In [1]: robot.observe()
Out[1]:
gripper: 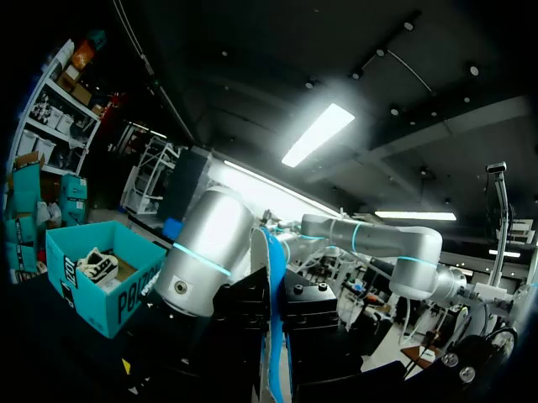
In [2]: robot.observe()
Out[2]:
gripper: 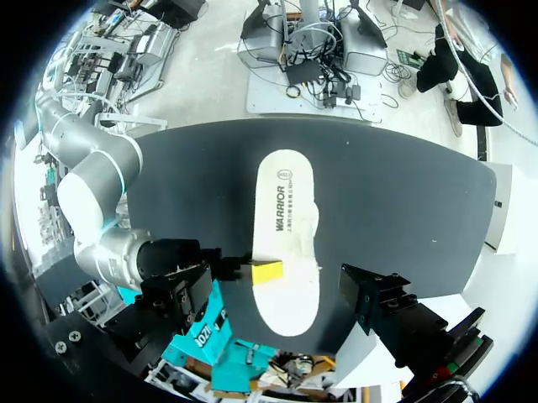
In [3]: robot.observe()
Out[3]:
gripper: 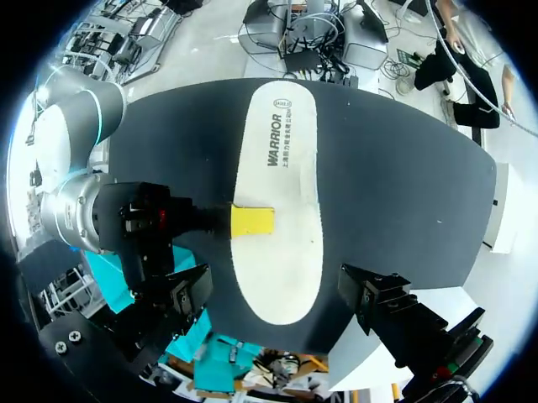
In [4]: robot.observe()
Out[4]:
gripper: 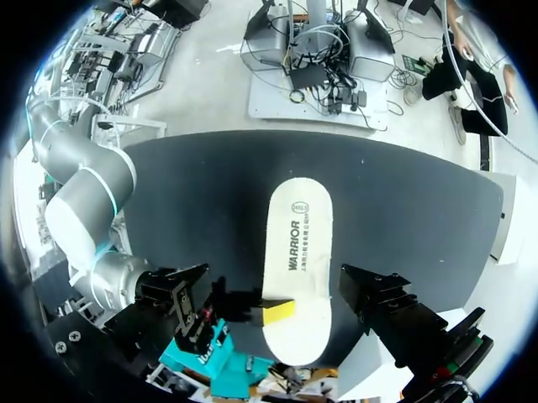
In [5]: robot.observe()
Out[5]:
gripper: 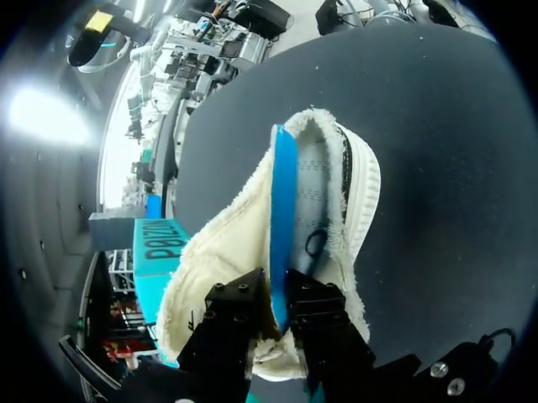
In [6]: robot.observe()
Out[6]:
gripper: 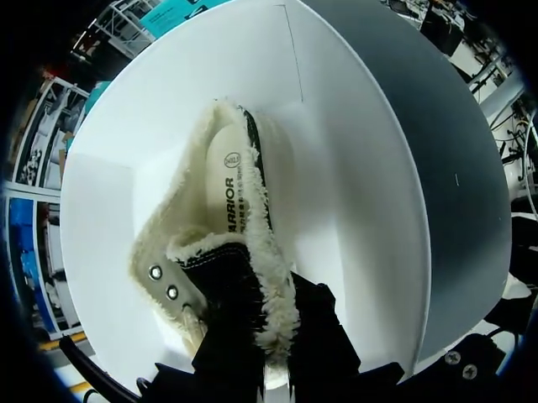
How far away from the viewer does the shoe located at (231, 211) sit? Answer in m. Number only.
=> 0.11
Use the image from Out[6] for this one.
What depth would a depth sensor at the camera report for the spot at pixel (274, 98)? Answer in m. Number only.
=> 0.16
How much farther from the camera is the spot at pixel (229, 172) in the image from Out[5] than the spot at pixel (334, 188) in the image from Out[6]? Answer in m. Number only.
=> 0.11
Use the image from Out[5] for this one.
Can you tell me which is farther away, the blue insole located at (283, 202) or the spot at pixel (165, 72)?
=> spot at pixel (165, 72)
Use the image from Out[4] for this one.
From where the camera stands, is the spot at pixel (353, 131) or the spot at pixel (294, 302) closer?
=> spot at pixel (294, 302)
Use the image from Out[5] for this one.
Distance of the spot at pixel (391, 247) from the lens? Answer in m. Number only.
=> 0.10
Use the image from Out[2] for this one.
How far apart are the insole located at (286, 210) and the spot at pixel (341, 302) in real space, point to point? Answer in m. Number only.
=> 0.33
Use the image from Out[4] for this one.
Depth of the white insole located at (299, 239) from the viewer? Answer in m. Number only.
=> 0.17
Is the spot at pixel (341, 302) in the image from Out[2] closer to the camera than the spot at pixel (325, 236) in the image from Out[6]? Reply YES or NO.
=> NO
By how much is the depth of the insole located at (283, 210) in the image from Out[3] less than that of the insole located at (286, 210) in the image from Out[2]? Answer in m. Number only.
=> 0.05
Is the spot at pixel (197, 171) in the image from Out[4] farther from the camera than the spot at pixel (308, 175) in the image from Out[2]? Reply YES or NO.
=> YES
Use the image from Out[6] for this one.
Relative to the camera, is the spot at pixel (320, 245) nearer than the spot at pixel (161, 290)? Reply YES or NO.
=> NO
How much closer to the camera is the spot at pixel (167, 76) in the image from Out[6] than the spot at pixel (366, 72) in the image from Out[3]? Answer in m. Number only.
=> 0.61
